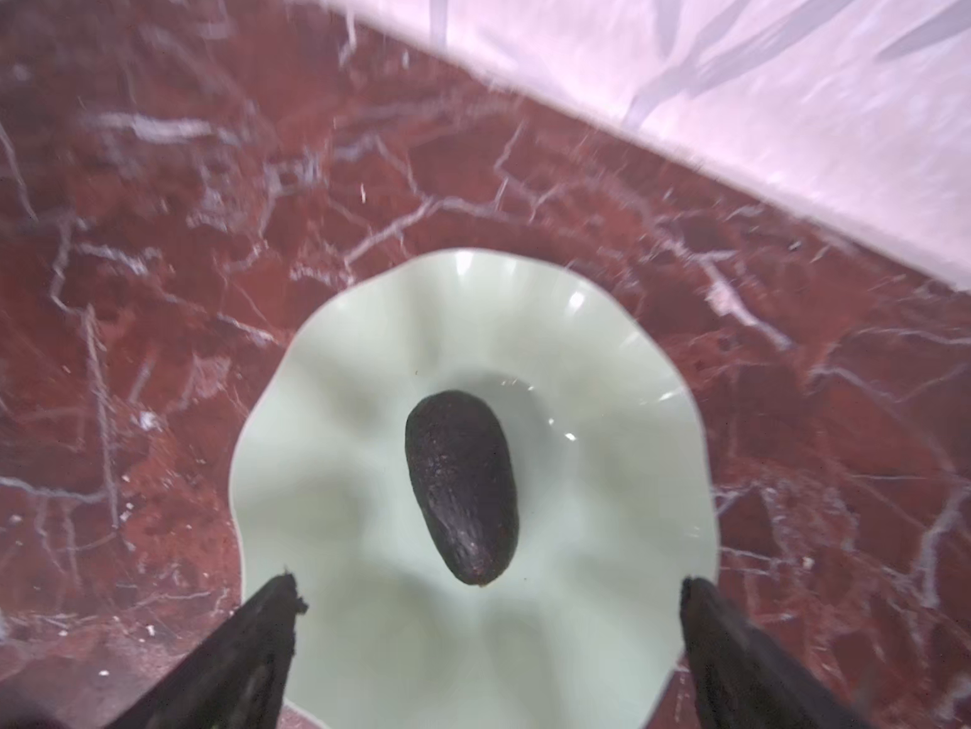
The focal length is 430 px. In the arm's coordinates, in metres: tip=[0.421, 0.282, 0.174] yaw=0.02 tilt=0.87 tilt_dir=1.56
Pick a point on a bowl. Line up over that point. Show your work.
Bowl: at (555, 648)
Going straight down, the gripper lands at: (471, 571)
Offset right in the picture ≈ 0.040 m
Offset up in the picture ≈ -0.033 m
Picture right, in the arm's axes = (cos(yaw), sin(yaw)) = (cos(0.02), sin(0.02)) = (1.000, 0.020)
Picture up, in the arm's axes = (-sin(yaw), cos(yaw)) = (-0.020, 1.000)
Move = offset right · picture right + offset up · picture up = 0.040 · (1.000, 0.020) + (-0.033) · (-0.020, 1.000) = (0.041, -0.032) m
Target = tip + move = (0.421, 0.282) + (0.041, -0.032) = (0.462, 0.250) m
Distance to move = √(0.041² + (-0.032)²) = 0.052 m
Lined up before the move (within 0.02 m)? 0.052 ≥ 0.02, so no
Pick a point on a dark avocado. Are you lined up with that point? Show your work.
Dark avocado: at (458, 460)
Going straight down, the gripper lands at: (471, 571)
Offset right in the picture ≈ -0.007 m
Offset up in the picture ≈ 0.047 m
Picture right, in the arm's axes = (cos(yaw), sin(yaw)) = (cos(0.02), sin(0.02)) = (1.000, 0.020)
Picture up, in the arm's axes = (-sin(yaw), cos(yaw)) = (-0.020, 1.000)
Move = offset right · picture right + offset up · picture up = -0.007 · (1.000, 0.020) + 0.047 · (-0.020, 1.000) = (-0.008, 0.047) m
Target = tip + move = (0.421, 0.282) + (-0.008, 0.047) = (0.413, 0.329) m
Distance to move = √((-0.008)² + 0.047²) = 0.048 m
Lined up (within 0.02 m)? 0.048 ≥ 0.02, so no
